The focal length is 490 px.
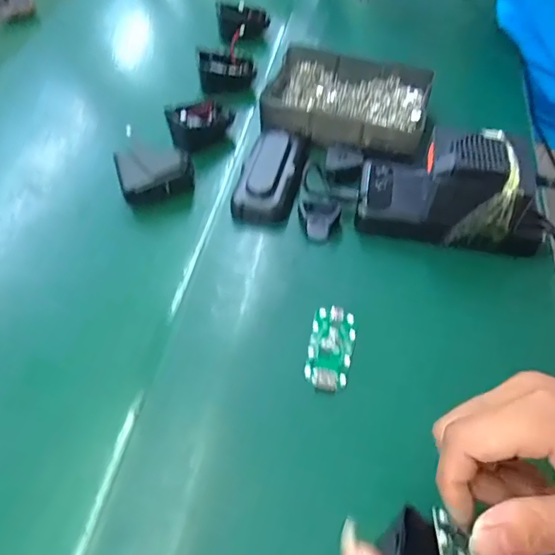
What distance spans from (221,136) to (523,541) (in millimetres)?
427

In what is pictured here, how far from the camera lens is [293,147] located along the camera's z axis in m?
0.459

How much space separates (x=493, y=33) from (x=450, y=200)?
0.405 m

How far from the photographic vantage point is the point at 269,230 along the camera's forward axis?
426 mm

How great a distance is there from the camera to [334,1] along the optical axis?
73.2 cm

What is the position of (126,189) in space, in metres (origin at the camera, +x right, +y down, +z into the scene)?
(-0.132, -0.078, 0.433)

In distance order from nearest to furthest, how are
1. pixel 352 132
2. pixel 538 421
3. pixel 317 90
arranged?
pixel 538 421, pixel 352 132, pixel 317 90

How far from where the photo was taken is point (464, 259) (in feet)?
1.379

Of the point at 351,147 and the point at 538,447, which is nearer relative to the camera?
the point at 538,447

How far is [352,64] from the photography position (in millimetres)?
524

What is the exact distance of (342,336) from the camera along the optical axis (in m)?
0.364

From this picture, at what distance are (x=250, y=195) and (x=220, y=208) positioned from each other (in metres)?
0.031

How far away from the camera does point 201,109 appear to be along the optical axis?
1.691 feet

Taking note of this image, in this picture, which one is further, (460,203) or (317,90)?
(317,90)

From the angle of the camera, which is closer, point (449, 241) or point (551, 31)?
point (449, 241)

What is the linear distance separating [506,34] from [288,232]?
0.455 m

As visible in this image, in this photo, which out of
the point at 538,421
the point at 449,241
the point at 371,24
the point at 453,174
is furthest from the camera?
the point at 371,24

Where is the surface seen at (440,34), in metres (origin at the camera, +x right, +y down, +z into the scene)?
(0.228, -0.339, 0.678)

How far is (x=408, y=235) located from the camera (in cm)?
41.6

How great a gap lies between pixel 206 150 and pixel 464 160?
0.258 m

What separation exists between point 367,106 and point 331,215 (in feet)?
0.532

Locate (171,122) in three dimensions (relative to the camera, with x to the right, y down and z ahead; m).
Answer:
(-0.104, -0.152, 0.483)

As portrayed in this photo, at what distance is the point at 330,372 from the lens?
1.133ft
